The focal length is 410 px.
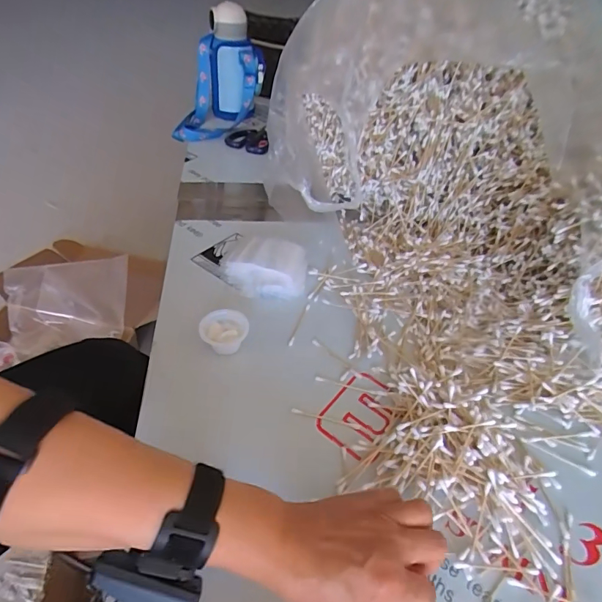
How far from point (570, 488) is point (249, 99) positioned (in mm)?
855

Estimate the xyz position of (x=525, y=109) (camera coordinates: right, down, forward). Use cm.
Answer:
(32.9, -28.1, 60.8)

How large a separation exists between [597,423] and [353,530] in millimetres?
323

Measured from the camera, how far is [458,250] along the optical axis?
23.09 inches

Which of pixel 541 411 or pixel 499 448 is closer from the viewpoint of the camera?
pixel 499 448

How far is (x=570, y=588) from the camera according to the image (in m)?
0.334

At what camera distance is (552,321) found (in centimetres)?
49.3

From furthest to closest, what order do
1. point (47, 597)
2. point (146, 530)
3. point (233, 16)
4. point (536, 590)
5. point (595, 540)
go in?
point (233, 16) > point (47, 597) > point (595, 540) > point (536, 590) > point (146, 530)

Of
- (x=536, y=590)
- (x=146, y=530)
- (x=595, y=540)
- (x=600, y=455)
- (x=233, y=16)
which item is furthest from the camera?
(x=233, y=16)

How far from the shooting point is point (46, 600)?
0.539m

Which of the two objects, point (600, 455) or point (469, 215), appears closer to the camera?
point (600, 455)

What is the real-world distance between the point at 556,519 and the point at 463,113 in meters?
0.504

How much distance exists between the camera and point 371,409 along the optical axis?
434 mm

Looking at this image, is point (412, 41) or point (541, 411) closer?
point (541, 411)

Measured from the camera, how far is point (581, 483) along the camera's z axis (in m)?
0.399

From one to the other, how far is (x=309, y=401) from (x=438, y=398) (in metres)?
0.131

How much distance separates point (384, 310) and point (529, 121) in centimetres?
36.2

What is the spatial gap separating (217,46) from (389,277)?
602mm

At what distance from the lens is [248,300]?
53.6cm

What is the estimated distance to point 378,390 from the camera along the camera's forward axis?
1.477 feet

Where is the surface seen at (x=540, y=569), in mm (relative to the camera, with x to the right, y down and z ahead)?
(197, 220, 340)

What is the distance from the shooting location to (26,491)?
8.69 inches

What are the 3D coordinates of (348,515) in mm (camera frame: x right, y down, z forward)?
(34, 153, 297)
